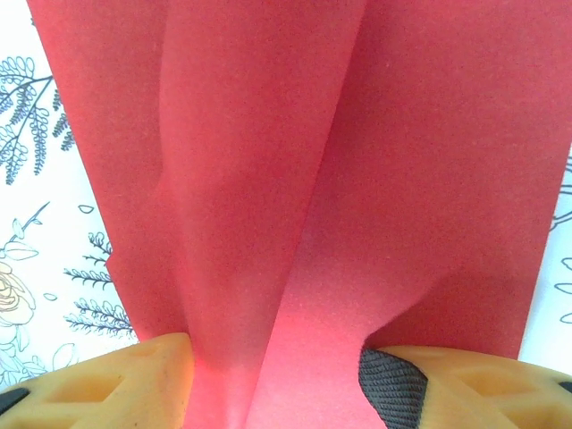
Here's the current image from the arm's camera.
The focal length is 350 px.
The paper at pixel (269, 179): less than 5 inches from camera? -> yes
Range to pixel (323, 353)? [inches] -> 3.5 inches
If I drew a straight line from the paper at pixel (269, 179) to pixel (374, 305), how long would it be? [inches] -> 1.5 inches
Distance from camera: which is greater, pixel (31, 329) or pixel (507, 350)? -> pixel (31, 329)
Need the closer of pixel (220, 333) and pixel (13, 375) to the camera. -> pixel (220, 333)
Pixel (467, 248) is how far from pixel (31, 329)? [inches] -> 5.1 inches
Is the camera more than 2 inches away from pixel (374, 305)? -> yes
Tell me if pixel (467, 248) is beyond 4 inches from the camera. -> no
